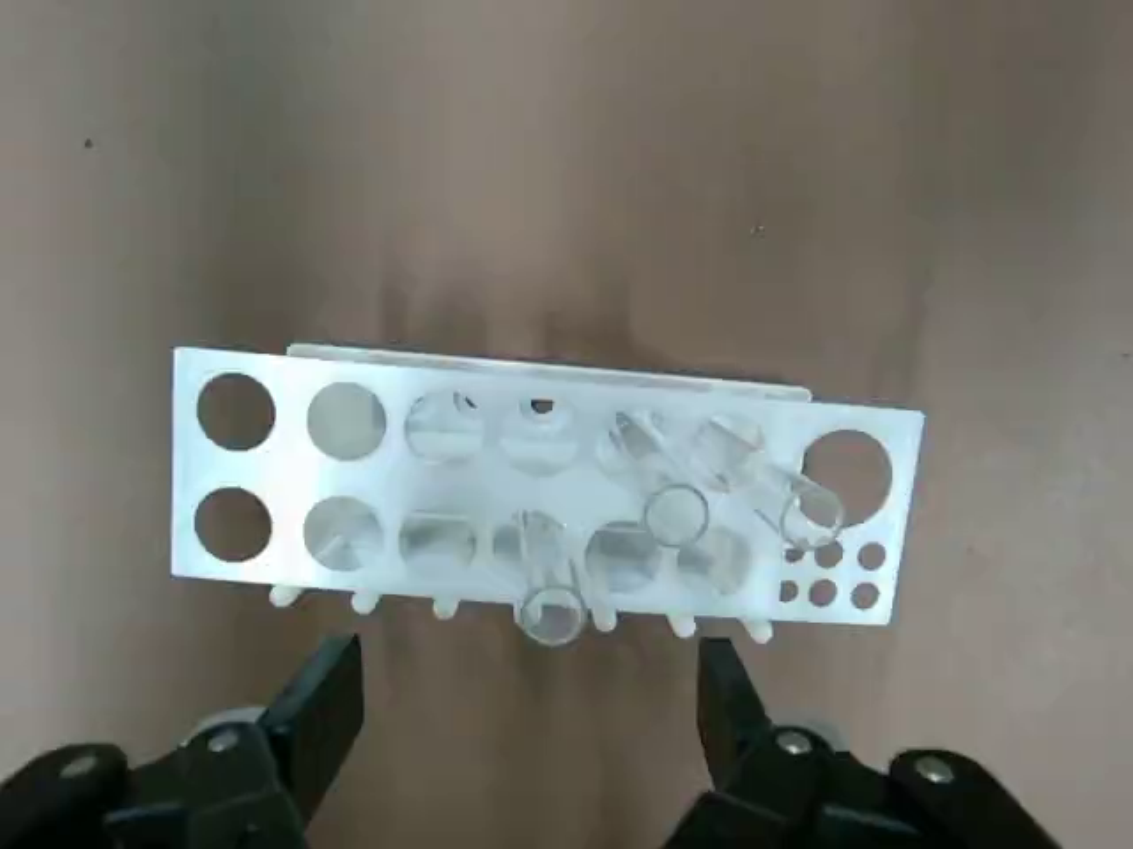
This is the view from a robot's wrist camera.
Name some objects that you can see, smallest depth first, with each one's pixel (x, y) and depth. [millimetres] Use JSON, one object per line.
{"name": "clear test tube", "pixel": [675, 512], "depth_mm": 152}
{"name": "clear test tube", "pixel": [551, 611], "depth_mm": 158}
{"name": "clear test tube", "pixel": [808, 515], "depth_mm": 178}
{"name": "white test tube rack", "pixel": [377, 474], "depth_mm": 201}

